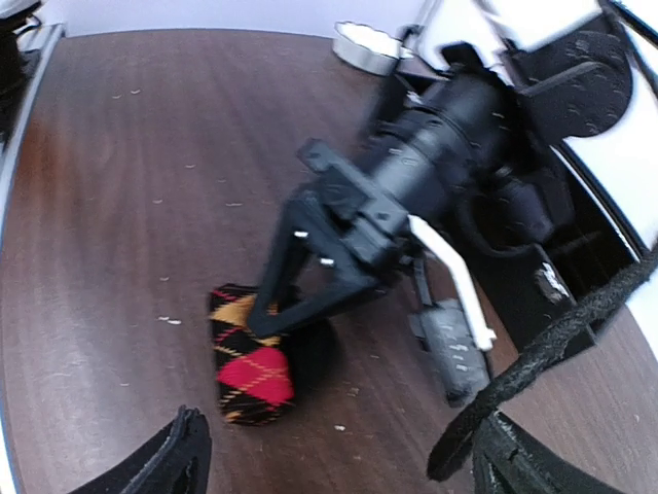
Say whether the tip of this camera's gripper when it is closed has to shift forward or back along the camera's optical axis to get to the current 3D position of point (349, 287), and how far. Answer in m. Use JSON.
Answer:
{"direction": "forward", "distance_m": 0.075}

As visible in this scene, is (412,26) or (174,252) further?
(412,26)

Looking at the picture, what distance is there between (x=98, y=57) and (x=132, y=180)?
0.251 m

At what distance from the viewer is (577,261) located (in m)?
0.325

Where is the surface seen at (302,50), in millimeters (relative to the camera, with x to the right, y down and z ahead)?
(-50, -308, 497)

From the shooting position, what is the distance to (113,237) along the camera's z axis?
21.7 cm

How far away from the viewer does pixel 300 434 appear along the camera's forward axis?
0.187 metres

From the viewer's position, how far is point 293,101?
1.288ft

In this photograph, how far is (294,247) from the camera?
0.194 meters

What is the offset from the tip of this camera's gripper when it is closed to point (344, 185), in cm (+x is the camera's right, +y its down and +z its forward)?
(0.3, -8.1, 6.6)

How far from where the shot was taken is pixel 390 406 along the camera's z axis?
0.708ft

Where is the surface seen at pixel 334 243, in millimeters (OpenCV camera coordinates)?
(0, -1, 172)

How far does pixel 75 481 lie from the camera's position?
0.399ft

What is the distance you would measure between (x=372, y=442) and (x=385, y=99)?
0.351 m

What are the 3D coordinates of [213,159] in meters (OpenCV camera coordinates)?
(-0.108, -0.077, 0.294)

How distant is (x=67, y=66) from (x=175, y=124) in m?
0.206

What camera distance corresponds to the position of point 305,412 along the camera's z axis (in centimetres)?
19.6

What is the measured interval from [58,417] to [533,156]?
0.322 metres

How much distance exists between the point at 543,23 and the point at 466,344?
613 mm

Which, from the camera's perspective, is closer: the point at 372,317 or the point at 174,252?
the point at 174,252

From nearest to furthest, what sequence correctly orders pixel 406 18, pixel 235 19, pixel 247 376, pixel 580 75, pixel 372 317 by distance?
pixel 580 75, pixel 247 376, pixel 372 317, pixel 235 19, pixel 406 18

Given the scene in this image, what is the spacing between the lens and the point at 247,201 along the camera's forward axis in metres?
0.278

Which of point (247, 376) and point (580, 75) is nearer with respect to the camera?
point (580, 75)

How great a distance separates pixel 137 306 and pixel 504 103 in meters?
0.254

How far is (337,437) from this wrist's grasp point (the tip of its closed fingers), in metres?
0.119

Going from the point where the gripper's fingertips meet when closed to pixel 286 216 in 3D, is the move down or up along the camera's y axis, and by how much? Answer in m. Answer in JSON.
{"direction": "up", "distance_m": 0.069}

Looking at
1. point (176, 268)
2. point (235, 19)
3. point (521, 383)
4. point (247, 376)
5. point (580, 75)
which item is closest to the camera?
point (521, 383)
